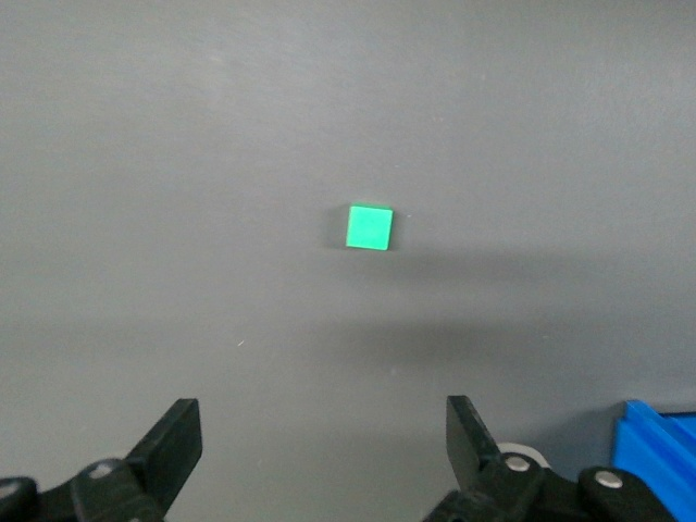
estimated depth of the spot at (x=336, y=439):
0.450 m
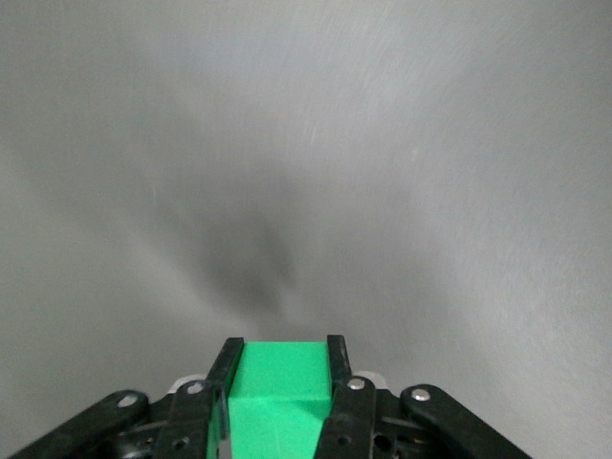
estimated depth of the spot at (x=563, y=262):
0.185 m
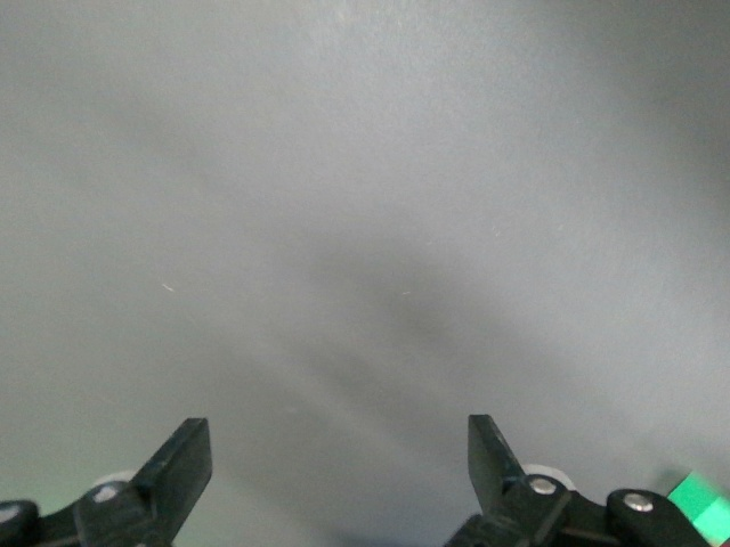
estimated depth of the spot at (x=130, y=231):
0.373 m
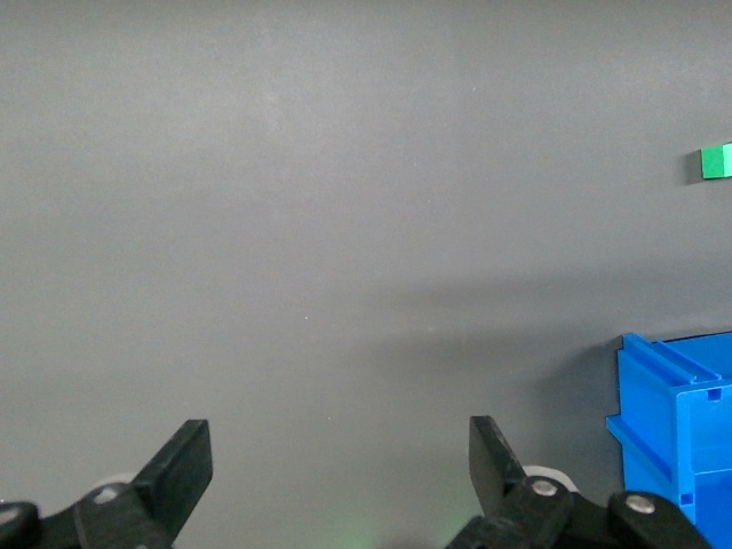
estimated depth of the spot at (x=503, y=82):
0.502 m
